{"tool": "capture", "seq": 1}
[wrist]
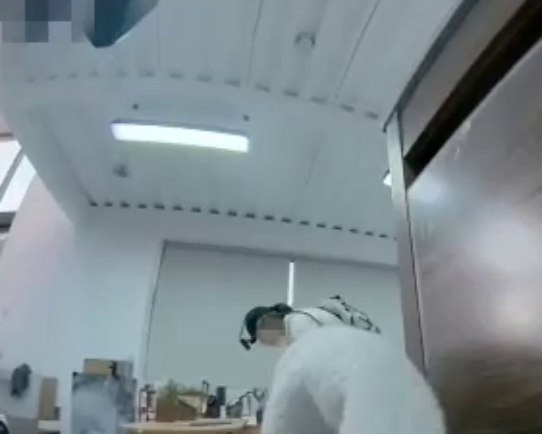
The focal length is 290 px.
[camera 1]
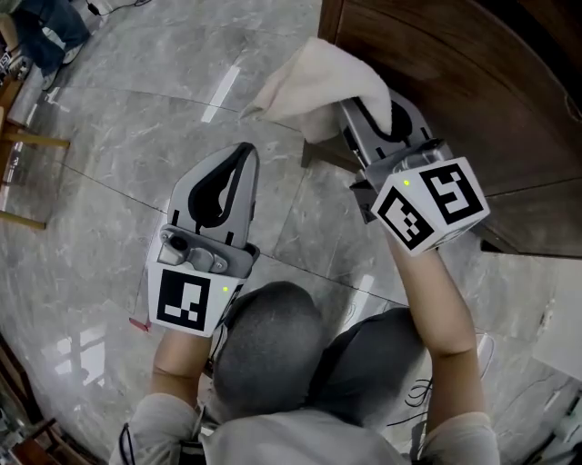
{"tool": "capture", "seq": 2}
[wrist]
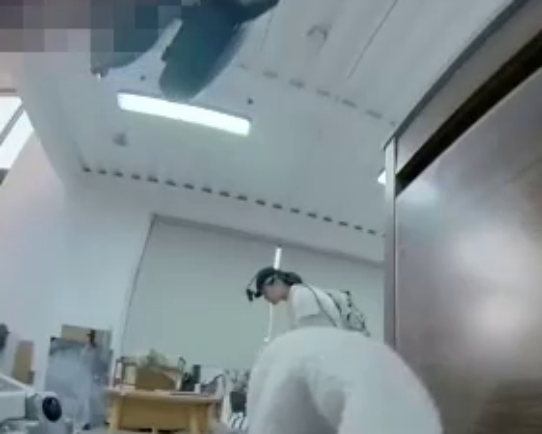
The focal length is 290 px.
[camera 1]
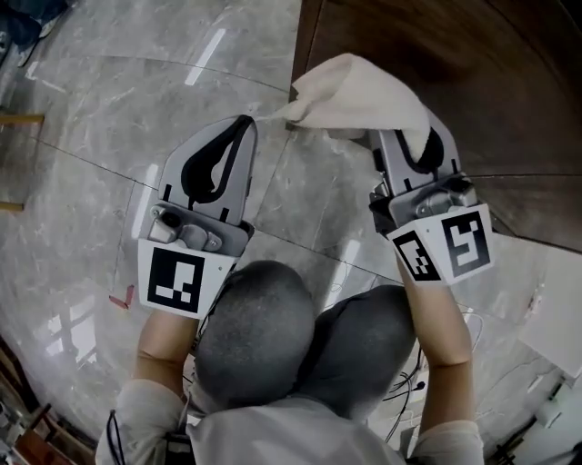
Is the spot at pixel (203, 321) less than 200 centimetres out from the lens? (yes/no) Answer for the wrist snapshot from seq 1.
No
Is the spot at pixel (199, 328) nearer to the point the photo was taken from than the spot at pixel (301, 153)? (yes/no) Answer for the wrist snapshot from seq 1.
No
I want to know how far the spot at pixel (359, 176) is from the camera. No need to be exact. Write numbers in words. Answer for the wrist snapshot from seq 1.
Three hundred forty-four centimetres
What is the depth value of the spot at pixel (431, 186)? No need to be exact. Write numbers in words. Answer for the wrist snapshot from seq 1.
Fifteen centimetres
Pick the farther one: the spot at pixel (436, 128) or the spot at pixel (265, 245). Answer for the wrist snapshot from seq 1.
The spot at pixel (265, 245)
